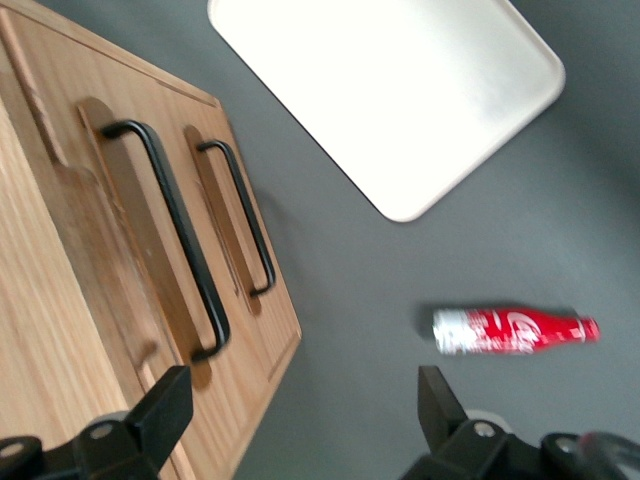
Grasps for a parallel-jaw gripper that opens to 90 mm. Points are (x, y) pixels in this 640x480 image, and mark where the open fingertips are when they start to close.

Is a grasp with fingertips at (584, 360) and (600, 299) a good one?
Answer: No

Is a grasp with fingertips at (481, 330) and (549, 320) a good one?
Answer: No

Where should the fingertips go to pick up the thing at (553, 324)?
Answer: [[502, 298], [506, 353]]

